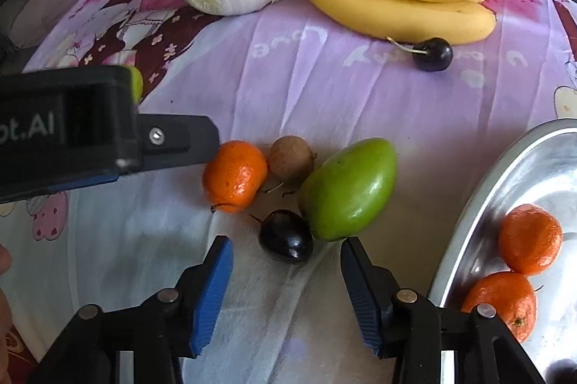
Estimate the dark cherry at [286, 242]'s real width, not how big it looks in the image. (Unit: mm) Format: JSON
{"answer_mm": 27}

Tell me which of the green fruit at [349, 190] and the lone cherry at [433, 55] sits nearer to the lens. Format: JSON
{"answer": "green fruit"}

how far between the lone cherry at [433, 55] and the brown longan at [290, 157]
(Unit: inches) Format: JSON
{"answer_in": 4.3}

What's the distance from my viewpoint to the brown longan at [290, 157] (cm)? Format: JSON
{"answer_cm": 13.7}

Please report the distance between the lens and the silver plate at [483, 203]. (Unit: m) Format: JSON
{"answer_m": 0.095}

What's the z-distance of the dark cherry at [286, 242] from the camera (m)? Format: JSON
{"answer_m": 0.122}

